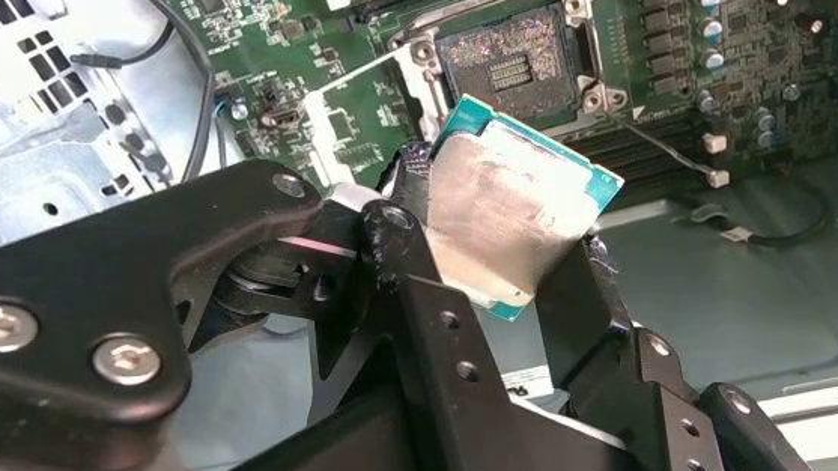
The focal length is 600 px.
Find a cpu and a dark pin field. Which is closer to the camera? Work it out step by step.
Cpu: at (512, 217), depth ≈ 14.4 cm
Dark pin field: at (518, 51), depth ≈ 27.7 cm
Depths: 14.4 < 27.7
Closer: cpu
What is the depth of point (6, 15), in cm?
26.1
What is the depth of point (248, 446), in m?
0.270
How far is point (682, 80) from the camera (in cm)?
28.5
